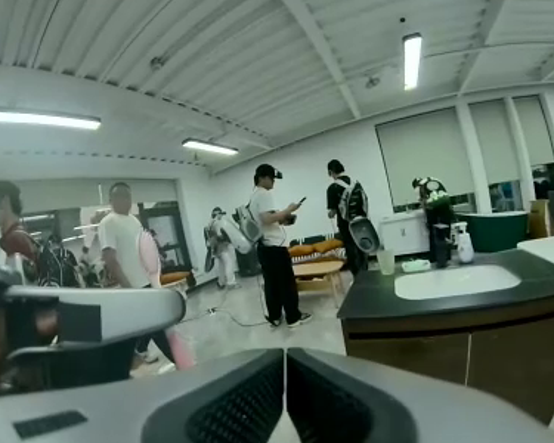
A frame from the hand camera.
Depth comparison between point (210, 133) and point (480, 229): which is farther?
Point (210, 133).

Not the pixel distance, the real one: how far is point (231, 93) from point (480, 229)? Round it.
4.2 meters.

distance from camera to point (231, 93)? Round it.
2.8 meters.

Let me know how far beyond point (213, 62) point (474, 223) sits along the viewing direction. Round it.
0.7 meters.

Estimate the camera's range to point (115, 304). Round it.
0.1 meters.

